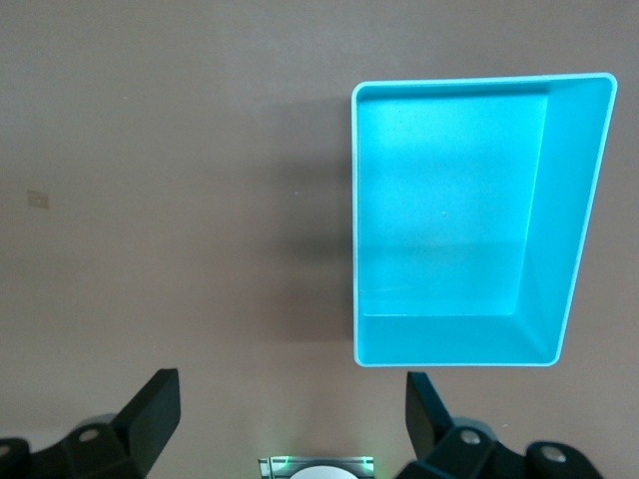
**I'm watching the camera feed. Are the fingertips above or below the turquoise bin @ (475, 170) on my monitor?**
The fingertips appear below the turquoise bin @ (475, 170) in the 2D image.

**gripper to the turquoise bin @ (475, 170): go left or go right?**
Right, no doubt.

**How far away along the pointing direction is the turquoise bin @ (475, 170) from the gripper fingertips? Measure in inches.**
12.8in along the approach axis.

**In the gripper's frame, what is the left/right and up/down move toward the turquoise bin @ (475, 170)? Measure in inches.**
The gripper should go 8.0in to the right and 4.3in up.

